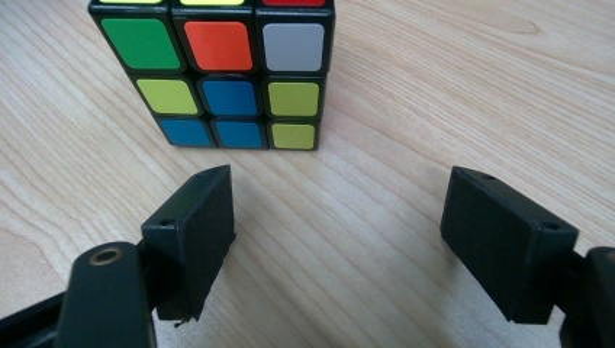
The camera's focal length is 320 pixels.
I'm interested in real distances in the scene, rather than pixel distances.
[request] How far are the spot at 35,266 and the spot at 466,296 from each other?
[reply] I'd say 13.3 cm.
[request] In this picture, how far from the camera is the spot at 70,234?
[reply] 10.4 cm from the camera.
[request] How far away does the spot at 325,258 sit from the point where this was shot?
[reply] 9.9 cm or so.
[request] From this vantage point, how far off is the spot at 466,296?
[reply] Around 9.3 cm.
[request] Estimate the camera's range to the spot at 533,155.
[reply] I'd estimate 11.7 cm.
